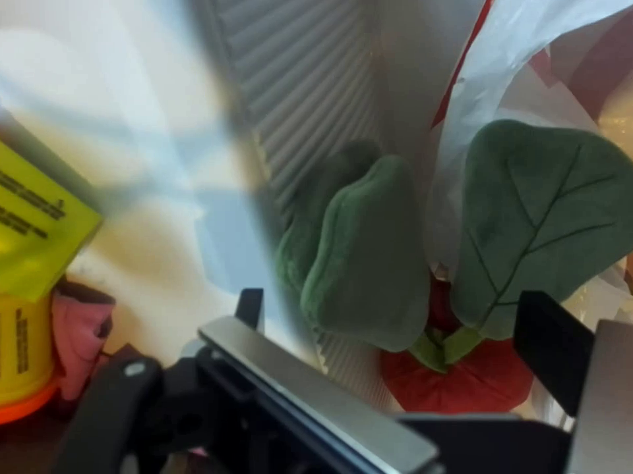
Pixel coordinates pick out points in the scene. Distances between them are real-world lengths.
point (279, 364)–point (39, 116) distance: 4.8 inches
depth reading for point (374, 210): 6.0 inches
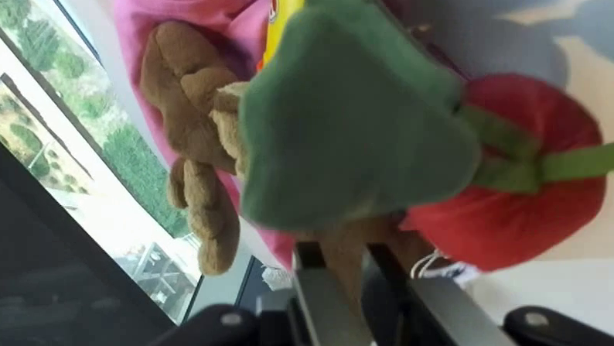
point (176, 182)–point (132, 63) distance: 2.8 inches
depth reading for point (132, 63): 11.6 inches
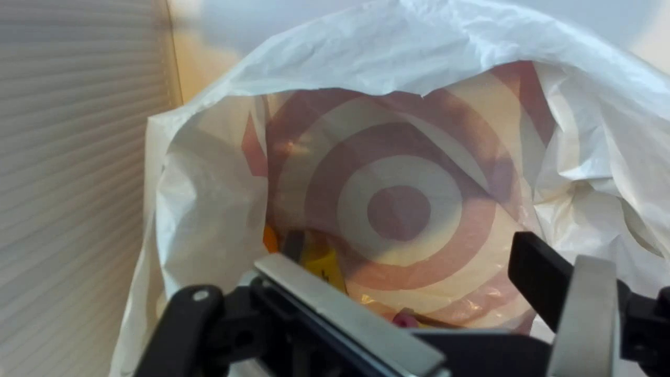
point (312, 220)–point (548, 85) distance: 6.5 inches
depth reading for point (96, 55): 7.4 inches
